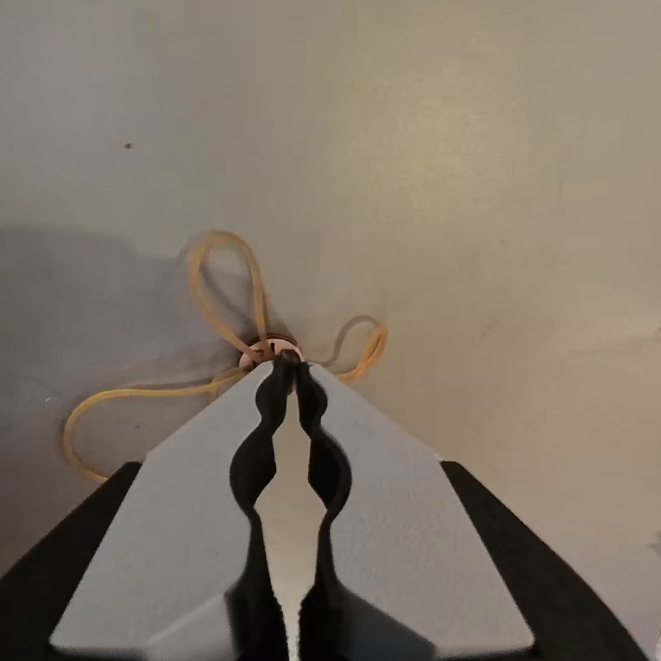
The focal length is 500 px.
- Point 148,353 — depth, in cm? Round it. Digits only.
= 15
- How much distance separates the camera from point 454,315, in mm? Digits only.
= 164
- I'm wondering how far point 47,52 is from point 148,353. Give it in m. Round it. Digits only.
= 0.07
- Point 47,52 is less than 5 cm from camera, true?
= No.
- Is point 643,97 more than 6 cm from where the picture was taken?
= Yes.
